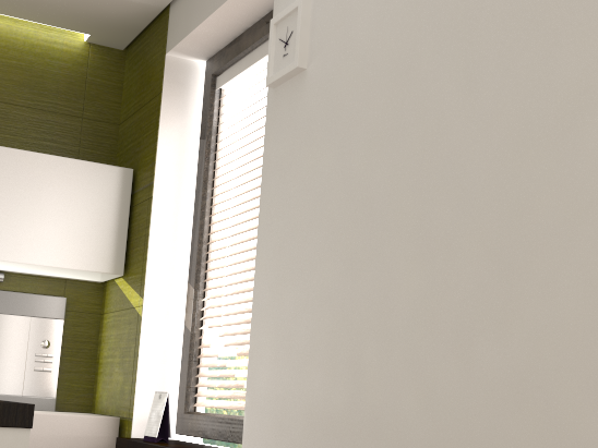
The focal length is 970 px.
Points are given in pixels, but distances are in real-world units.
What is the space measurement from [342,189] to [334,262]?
159 millimetres

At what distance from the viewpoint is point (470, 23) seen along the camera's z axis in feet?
5.71

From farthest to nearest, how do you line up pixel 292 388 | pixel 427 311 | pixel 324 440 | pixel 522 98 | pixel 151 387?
pixel 151 387
pixel 292 388
pixel 324 440
pixel 427 311
pixel 522 98

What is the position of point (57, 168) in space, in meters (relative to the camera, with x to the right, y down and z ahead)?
(-0.93, -0.21, 3.75)

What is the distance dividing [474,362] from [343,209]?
0.58 m

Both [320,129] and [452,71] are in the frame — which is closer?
[452,71]

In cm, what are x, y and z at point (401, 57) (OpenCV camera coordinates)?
(20, -33, 194)

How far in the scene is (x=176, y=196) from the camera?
371 cm

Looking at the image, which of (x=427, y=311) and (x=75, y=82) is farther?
(x=75, y=82)

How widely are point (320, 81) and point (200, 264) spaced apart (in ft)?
4.86

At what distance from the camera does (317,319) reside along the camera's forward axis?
2.10 meters

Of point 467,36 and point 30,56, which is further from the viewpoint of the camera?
point 30,56

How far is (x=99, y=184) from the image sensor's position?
3.81 metres

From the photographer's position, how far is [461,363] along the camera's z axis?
5.31ft

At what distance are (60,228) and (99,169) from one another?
0.93 feet

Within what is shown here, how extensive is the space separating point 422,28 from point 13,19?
8.78 feet

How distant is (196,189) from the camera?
12.1ft

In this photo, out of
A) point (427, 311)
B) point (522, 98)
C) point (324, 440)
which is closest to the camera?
point (522, 98)

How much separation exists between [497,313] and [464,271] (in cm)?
12

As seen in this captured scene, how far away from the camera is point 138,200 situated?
12.6 feet

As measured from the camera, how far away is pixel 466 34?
1.75 m

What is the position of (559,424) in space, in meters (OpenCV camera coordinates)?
(0.38, 0.29, 1.39)

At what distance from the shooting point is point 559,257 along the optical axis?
4.73 feet
